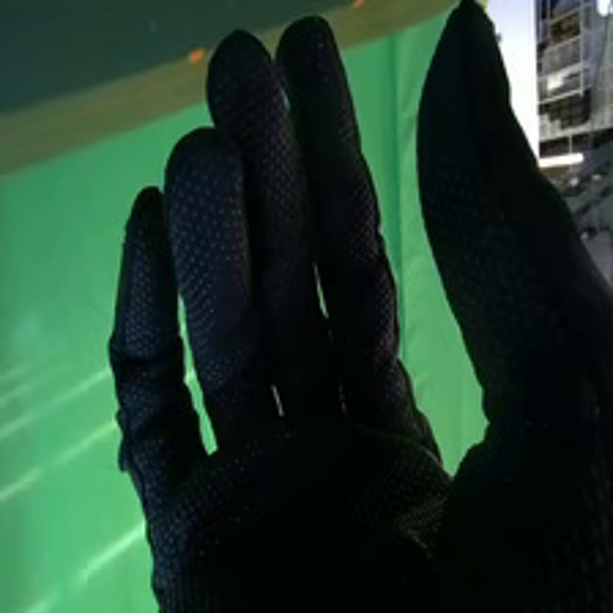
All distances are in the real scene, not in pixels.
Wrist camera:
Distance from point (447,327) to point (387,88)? about 49.6 centimetres
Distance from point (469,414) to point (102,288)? about 114.7 centimetres
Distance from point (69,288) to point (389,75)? about 82.3 centimetres
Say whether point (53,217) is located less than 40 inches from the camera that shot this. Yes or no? yes
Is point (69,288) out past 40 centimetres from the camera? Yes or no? yes
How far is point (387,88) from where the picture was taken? about 85.8 centimetres
